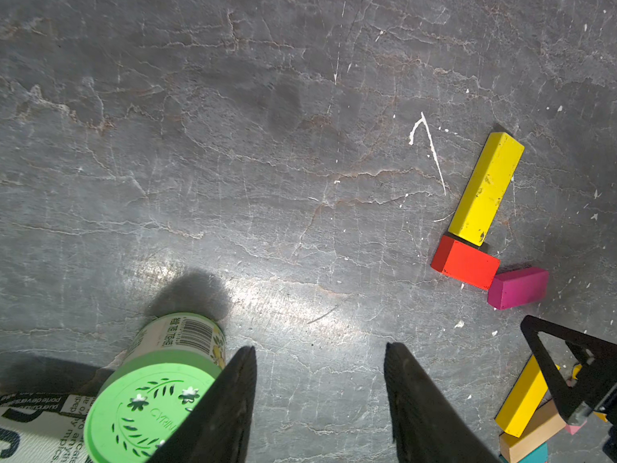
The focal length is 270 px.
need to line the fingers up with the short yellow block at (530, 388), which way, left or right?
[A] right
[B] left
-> [A]
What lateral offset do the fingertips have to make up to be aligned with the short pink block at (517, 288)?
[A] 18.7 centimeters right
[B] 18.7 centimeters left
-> [A]
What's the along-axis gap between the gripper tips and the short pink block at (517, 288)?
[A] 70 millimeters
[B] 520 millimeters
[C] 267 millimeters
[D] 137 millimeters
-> [D]
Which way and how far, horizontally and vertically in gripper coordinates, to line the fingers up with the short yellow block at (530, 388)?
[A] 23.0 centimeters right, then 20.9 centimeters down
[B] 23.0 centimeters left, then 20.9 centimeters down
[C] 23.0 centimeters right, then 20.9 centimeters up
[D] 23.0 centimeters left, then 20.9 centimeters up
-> [A]
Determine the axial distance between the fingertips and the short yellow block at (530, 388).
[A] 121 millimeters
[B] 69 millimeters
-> [A]
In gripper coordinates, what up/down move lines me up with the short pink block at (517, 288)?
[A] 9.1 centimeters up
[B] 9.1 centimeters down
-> [B]
